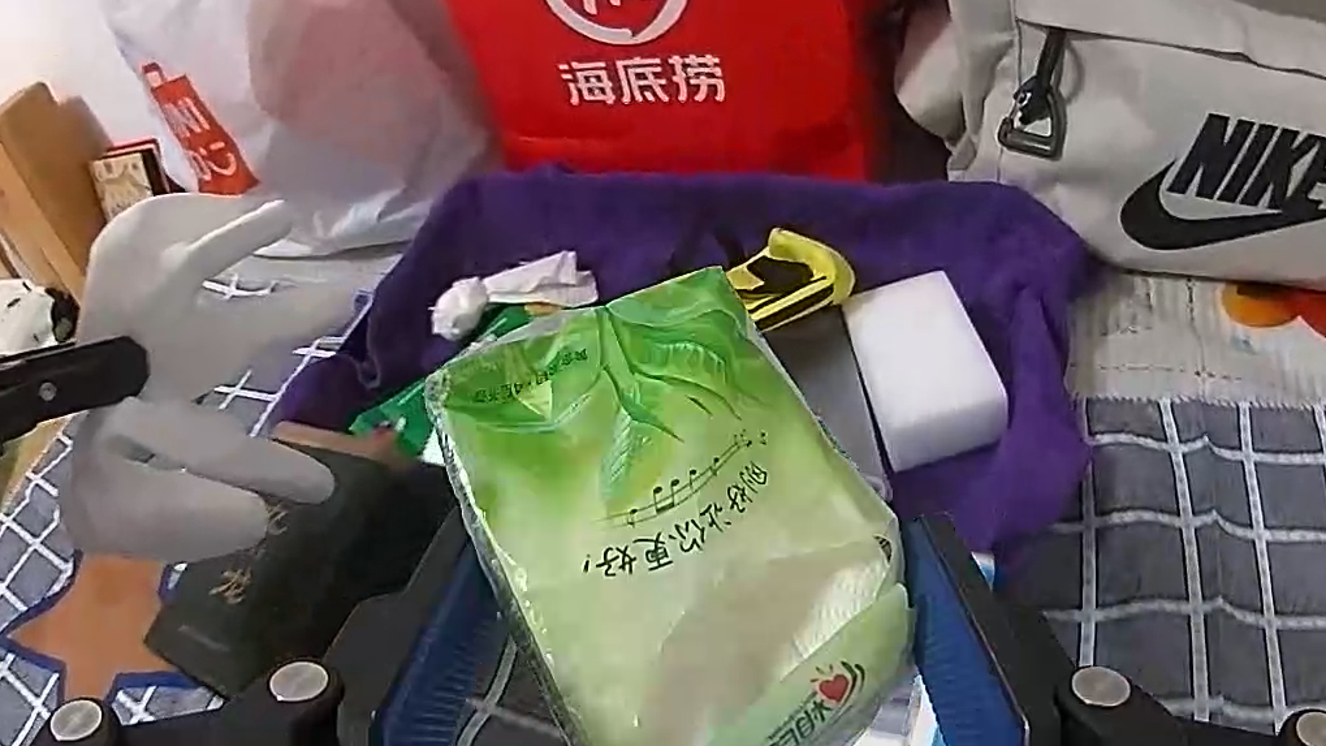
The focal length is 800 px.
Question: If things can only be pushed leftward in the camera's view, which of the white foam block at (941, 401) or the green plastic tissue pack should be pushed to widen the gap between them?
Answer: The green plastic tissue pack.

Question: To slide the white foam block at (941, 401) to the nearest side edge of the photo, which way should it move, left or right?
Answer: Right.

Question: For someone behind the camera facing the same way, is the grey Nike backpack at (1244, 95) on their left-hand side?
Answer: No.

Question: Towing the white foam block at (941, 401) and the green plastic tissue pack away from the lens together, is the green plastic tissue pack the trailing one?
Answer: Yes.

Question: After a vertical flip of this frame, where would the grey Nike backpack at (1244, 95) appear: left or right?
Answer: Right.

